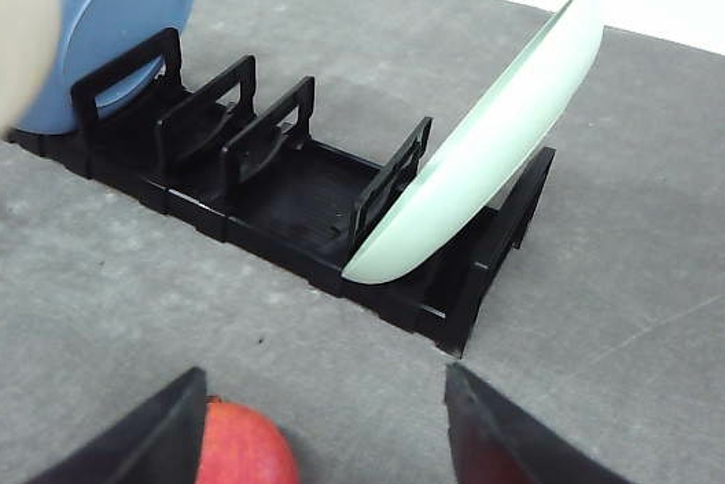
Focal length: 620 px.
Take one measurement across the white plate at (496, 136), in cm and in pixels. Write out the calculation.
Actual size ≈ 15.8 cm
Edge pixels: (375, 282), (597, 15)
Size in pixels = √((597 − 375)² + (282 − 15)²) = 347 px
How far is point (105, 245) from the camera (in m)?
0.418
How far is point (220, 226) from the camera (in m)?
0.414
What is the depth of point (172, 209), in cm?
43.4
